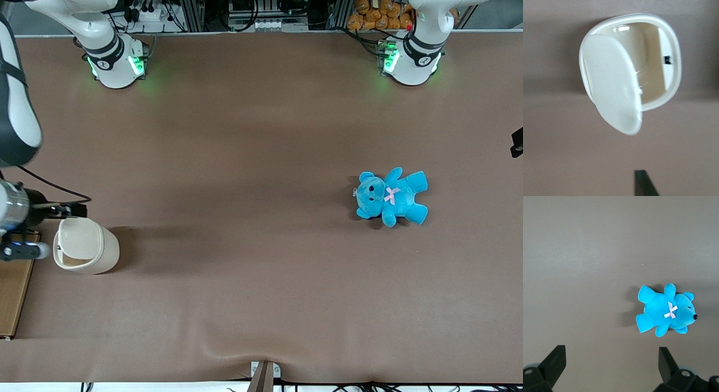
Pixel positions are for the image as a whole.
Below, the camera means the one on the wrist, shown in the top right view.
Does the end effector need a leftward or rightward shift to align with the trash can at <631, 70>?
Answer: Right, that's it.
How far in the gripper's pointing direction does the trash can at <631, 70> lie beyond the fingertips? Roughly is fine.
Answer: Around 12 cm to go.
